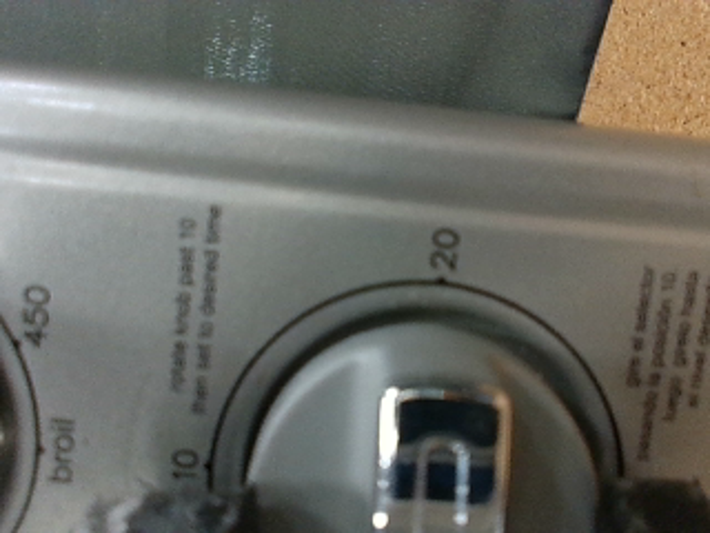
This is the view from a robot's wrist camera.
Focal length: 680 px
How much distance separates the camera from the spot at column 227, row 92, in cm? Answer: 6.9 centimetres from the camera.
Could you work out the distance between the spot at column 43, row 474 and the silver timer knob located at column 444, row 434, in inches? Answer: I'd say 1.7 inches.
